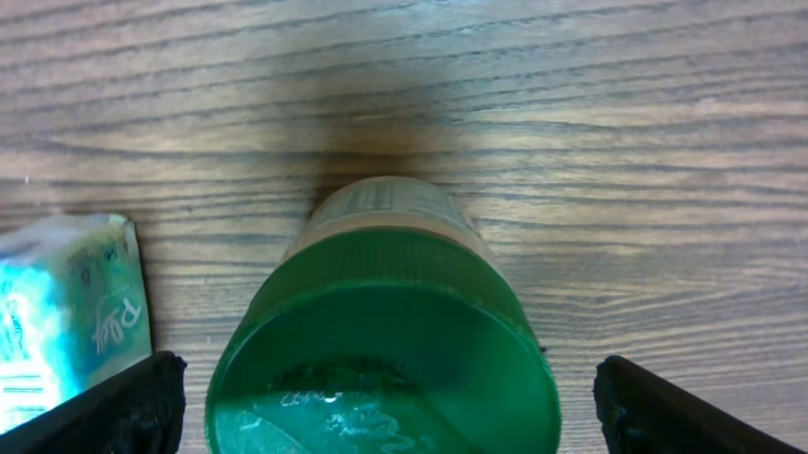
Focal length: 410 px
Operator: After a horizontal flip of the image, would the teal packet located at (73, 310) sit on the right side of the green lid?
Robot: yes
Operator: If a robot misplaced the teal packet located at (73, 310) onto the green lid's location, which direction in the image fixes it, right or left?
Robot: left
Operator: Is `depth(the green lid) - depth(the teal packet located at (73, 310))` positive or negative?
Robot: negative
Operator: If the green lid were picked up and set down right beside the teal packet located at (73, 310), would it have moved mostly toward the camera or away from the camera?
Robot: away from the camera
